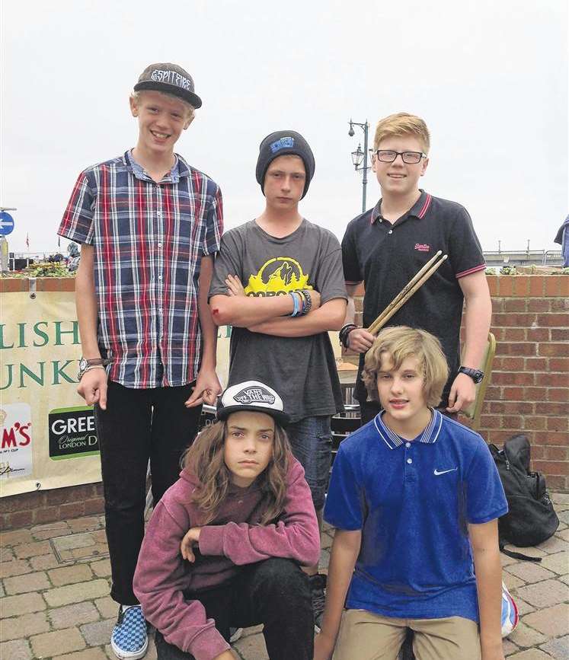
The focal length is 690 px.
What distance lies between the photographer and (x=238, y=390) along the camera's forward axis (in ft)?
7.95

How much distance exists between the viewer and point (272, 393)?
245 cm

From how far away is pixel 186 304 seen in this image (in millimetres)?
2826

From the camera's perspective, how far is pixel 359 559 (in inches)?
101

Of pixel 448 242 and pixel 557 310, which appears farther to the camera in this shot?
pixel 557 310

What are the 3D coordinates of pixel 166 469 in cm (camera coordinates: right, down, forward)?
(-50, 59, 290)

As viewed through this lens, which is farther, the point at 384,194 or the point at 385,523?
the point at 384,194

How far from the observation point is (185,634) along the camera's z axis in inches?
88.1

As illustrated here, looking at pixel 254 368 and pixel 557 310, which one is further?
pixel 557 310

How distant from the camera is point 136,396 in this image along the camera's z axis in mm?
2773

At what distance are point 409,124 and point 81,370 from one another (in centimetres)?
167

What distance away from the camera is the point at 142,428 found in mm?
2826

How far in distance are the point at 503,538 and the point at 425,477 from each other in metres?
1.95

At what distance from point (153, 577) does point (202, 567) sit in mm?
179

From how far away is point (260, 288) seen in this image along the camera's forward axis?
2777 millimetres

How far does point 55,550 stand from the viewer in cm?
397

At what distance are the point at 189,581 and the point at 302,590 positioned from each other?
1.31ft

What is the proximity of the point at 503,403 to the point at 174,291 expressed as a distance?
3084mm

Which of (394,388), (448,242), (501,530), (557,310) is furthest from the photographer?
(557,310)

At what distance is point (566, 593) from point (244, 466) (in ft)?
6.81

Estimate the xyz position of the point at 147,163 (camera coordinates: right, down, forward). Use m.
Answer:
(-0.56, -0.68, 2.78)

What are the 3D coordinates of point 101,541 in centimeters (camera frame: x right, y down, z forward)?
(-109, 126, 409)

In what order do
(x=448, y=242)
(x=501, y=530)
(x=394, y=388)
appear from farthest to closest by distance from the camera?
(x=501, y=530) → (x=448, y=242) → (x=394, y=388)
